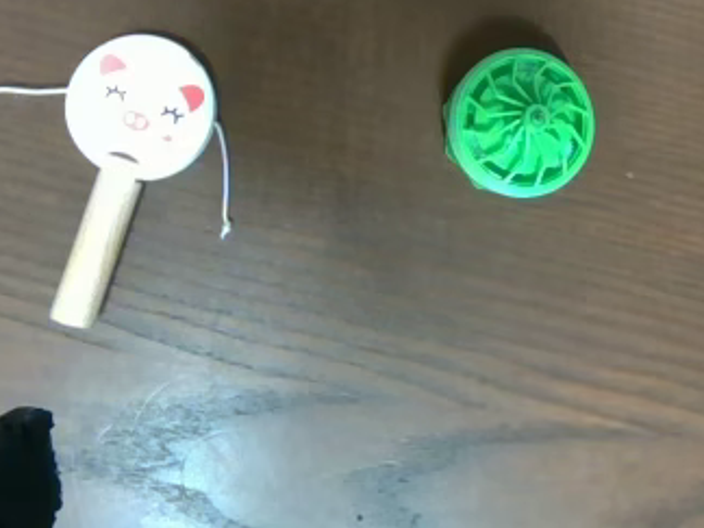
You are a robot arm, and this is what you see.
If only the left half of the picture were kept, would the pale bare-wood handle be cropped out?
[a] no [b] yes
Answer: [a]
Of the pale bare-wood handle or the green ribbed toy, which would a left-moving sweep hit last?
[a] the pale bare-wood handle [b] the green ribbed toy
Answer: [a]
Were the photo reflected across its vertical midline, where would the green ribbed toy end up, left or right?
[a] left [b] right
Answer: [a]
